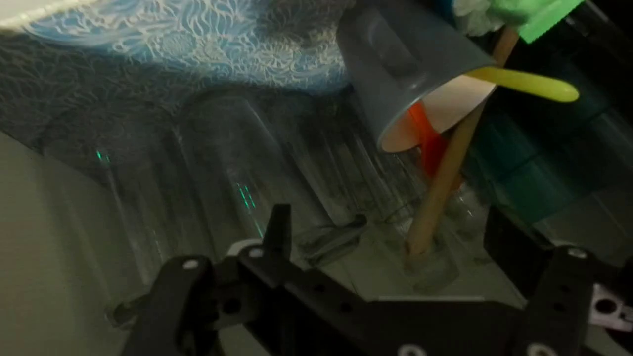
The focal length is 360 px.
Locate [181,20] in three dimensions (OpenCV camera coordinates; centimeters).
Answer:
(-8.0, -9.3, 21.1)

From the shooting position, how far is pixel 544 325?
0.08m

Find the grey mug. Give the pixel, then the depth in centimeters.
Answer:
[410, 60], 22.4 centimeters

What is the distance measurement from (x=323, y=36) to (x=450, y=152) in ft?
0.44

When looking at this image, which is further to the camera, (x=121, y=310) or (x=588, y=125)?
(x=588, y=125)

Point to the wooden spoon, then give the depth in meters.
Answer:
(440, 192), 0.267 meters

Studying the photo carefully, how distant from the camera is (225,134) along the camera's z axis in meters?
0.28

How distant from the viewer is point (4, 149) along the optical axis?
8.27 inches

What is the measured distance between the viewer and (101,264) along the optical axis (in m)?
0.23

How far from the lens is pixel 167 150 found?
0.28m

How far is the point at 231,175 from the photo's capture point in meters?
0.27

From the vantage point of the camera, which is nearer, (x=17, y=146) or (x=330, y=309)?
(x=330, y=309)

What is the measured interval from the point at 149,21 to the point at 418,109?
191 mm

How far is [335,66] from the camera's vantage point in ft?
1.06

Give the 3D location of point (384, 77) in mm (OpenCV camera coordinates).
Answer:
(42, -65, 232)

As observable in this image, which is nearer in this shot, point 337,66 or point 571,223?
point 337,66

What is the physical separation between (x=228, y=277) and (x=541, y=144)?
393 mm

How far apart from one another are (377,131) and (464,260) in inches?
10.03

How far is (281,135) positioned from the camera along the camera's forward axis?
0.32 meters
